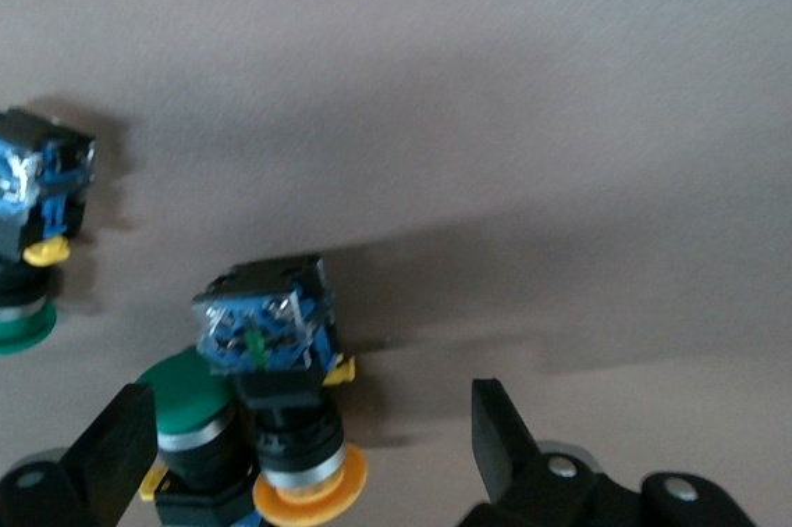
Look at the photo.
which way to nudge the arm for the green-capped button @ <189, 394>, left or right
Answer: left
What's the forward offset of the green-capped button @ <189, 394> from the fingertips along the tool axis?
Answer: 1cm
